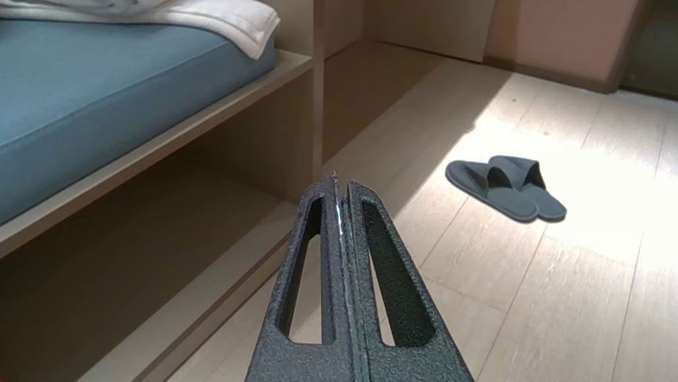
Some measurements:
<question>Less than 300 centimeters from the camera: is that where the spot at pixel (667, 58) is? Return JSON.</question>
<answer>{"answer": true}</answer>
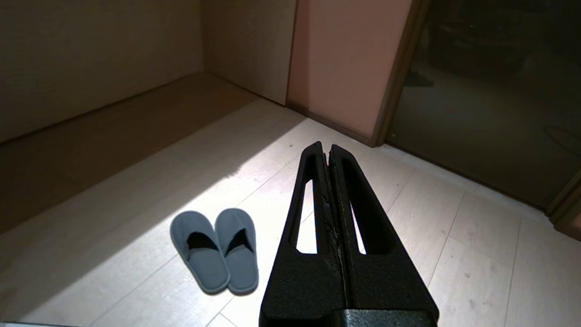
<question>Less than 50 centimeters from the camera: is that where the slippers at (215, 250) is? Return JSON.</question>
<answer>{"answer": false}</answer>
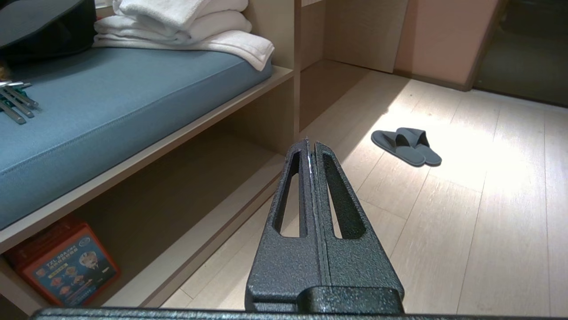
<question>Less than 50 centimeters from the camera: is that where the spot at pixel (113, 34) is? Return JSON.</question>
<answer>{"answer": false}</answer>
